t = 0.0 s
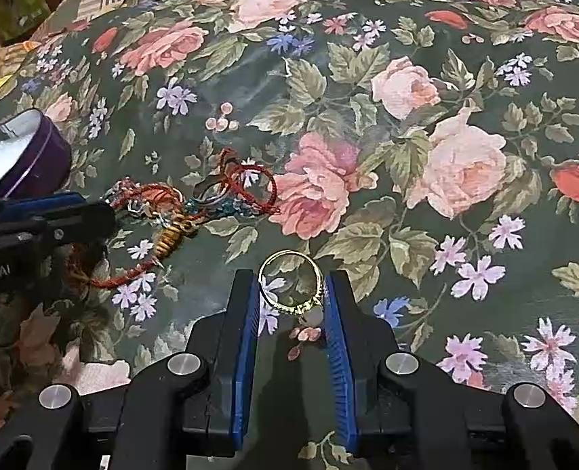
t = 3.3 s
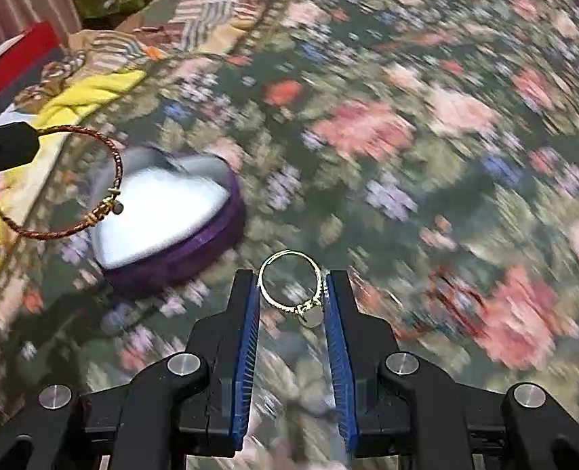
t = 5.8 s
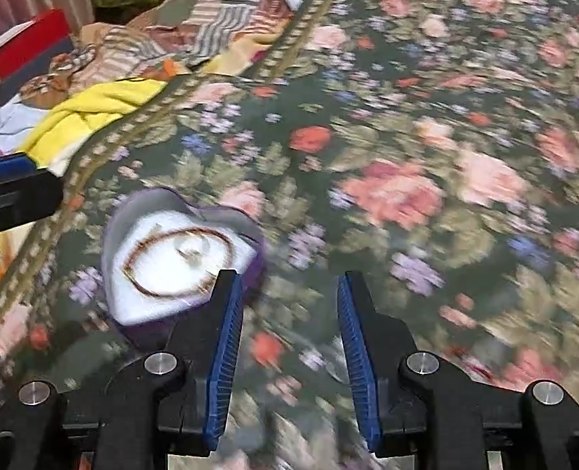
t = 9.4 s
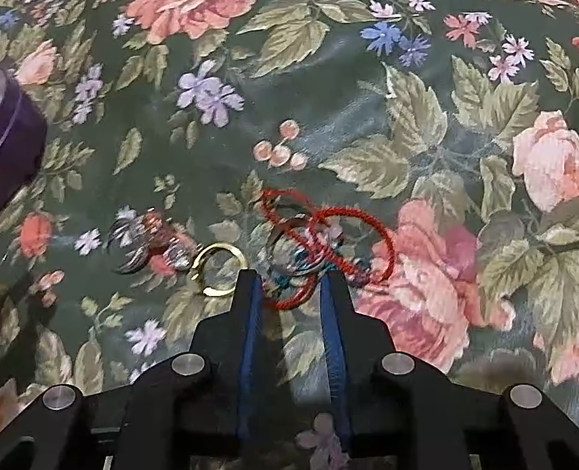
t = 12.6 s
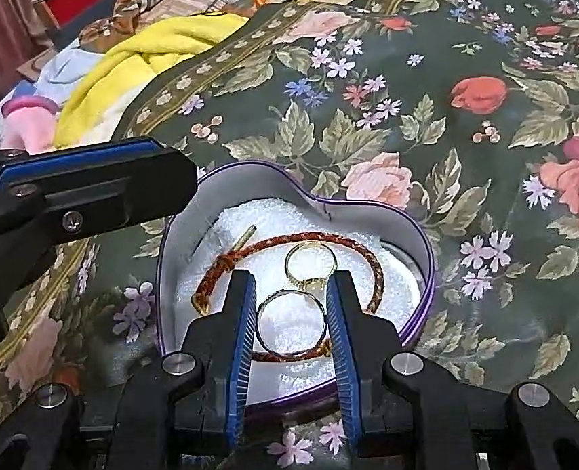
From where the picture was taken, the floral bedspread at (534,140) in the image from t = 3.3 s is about 25.0 cm away.
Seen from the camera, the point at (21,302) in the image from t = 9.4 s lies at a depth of 14.4 cm.
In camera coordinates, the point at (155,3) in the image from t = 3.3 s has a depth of 107.1 cm.
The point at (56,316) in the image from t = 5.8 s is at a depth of 24.3 cm.
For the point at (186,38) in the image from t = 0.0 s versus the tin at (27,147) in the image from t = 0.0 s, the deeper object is the point at (186,38) in the image from t = 0.0 s.
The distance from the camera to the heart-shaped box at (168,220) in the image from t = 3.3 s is 24.4 cm.
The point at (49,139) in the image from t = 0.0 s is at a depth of 23.2 cm.
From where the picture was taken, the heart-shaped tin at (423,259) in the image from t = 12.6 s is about 13.6 cm away.
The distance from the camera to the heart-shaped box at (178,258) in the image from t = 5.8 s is 24.5 cm.
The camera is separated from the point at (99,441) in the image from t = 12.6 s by 6.6 cm.
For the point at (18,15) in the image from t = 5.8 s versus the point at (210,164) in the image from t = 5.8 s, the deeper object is the point at (18,15) in the image from t = 5.8 s.
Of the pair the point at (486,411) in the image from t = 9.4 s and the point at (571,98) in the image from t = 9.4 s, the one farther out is the point at (571,98) in the image from t = 9.4 s.
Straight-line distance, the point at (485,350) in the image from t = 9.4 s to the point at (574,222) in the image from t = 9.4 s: 5.3 cm.
